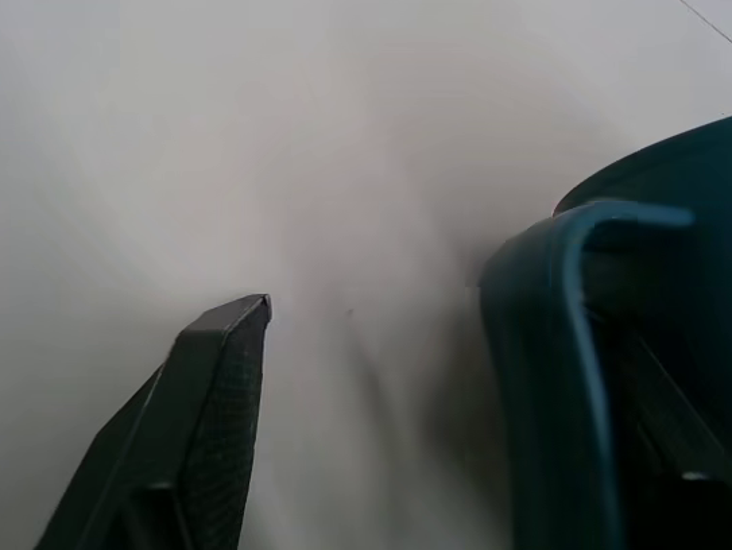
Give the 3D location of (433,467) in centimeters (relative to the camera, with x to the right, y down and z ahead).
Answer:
(1.3, 3.8, 10.6)

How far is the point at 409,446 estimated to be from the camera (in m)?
0.107

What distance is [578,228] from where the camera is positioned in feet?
0.228

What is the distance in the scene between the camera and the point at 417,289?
124mm

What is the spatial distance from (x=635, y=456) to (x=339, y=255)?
0.075 meters

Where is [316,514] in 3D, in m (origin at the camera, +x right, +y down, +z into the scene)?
(-0.009, 0.043, 0.097)

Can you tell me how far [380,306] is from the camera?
0.119 m

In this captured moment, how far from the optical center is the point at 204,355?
0.071 m

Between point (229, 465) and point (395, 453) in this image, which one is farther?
point (395, 453)

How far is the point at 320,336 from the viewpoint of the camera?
0.368 feet

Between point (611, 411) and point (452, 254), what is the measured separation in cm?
6.9

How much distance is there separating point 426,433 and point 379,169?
65 millimetres

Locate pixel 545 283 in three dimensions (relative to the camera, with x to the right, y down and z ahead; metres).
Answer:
(0.023, 0.001, 0.069)

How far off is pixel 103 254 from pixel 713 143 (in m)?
0.109

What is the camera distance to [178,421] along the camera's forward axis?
6.3 cm

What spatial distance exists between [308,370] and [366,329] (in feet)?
0.052

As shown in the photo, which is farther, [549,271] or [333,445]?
[333,445]

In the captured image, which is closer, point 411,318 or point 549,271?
point 549,271

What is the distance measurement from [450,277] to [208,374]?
73mm

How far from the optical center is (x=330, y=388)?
0.354ft

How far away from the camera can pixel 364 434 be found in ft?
0.347
